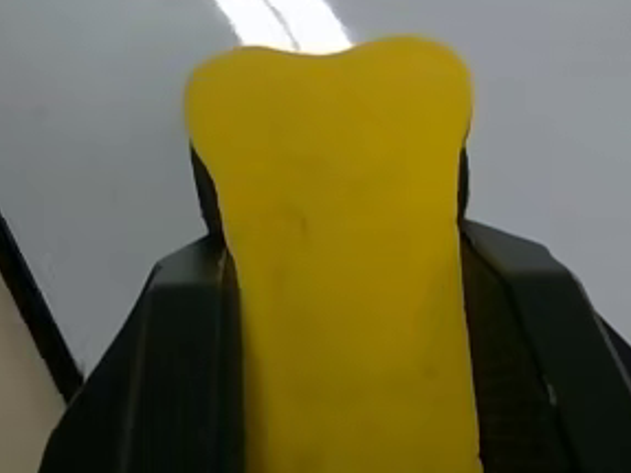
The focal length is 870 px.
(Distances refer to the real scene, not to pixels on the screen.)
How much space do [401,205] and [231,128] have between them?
0.066 ft

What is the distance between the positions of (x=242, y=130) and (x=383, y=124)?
15 millimetres

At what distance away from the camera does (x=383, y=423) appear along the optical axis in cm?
8.4

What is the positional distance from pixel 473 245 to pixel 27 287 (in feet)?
0.273

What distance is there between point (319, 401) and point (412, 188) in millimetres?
24

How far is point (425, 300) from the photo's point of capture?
8.8 centimetres

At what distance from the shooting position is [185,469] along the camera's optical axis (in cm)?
6.4

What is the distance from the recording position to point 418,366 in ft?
0.280

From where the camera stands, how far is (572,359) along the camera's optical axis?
0.071 metres

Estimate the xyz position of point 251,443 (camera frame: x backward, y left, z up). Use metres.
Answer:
(-0.083, 0.006, -0.019)

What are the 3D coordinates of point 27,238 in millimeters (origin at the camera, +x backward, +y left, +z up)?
(-140, 47, 0)

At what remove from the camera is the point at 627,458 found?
0.066m

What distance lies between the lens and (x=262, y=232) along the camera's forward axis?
0.295 ft

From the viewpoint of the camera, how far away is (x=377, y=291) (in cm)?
8.8

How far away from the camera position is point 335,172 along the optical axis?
0.302 ft

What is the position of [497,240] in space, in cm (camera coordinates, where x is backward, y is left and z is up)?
(-9.1, -1.9, 0.0)
